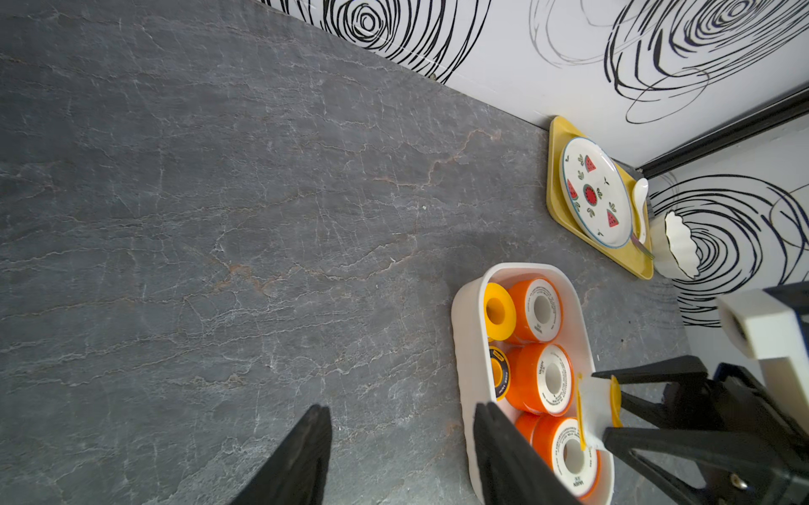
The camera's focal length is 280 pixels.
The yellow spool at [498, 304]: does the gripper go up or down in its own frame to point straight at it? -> Down.
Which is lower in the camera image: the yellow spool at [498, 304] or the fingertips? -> The fingertips.
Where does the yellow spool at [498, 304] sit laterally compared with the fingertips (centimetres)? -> 10.8 cm to the right.
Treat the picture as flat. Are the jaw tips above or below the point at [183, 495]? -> Above.
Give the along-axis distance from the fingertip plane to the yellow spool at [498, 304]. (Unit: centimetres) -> 19.7 cm.
